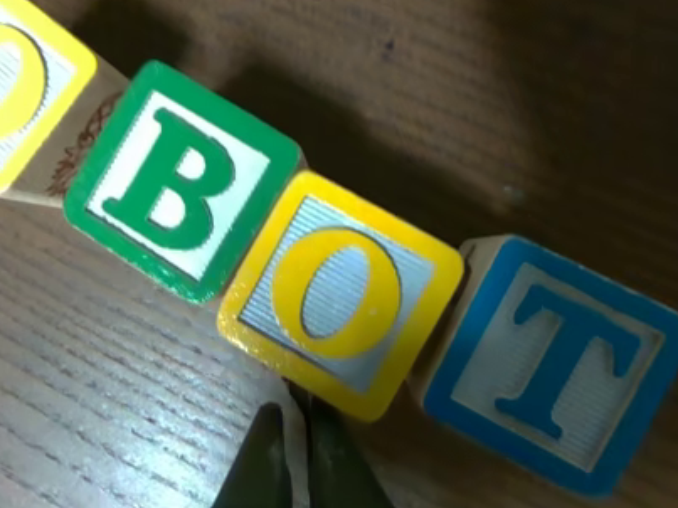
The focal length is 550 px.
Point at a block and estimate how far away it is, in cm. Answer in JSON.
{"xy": [344, 286], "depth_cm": 8.4}
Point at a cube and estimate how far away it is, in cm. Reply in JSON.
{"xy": [190, 167], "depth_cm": 8.7}
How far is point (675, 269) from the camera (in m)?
0.106
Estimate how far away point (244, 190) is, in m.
0.086
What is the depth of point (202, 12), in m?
0.118
